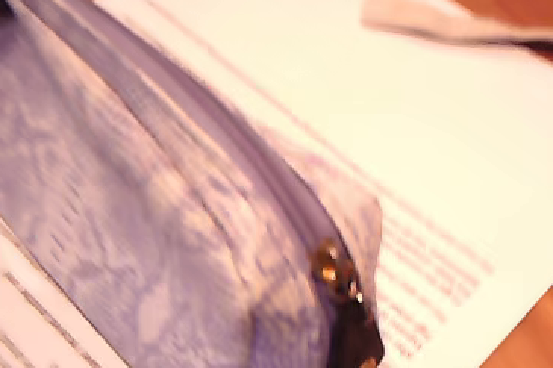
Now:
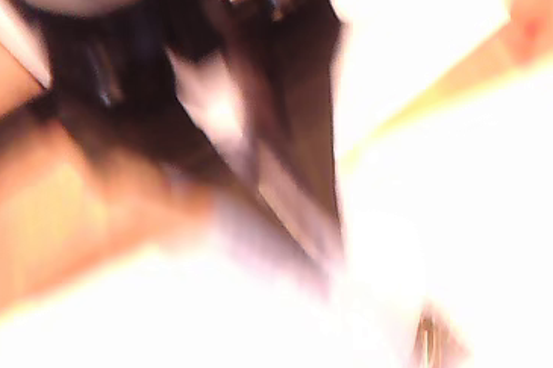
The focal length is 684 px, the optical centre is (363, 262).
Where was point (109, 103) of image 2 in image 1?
out of view
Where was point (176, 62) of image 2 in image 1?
out of view
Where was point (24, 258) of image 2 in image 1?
out of view
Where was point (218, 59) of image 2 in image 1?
out of view
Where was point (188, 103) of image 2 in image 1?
out of view
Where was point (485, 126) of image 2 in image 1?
out of view
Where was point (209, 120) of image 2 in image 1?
out of view
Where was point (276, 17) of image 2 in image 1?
out of view
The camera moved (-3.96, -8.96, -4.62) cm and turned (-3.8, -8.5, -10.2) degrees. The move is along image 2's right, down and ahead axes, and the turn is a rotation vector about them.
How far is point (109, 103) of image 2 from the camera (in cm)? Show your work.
In image 1: out of view, so can't triangulate
Depth by eye ~ 15.8 cm
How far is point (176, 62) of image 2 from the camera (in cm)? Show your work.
In image 1: out of view, so can't triangulate
Depth by eye ~ 16.3 cm
